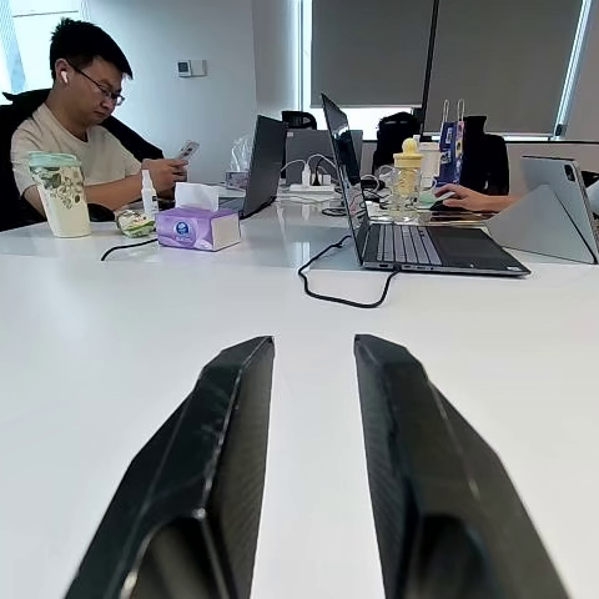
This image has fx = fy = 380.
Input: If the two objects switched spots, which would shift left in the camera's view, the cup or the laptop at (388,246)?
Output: The laptop.
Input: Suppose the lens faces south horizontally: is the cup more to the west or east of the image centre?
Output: East.
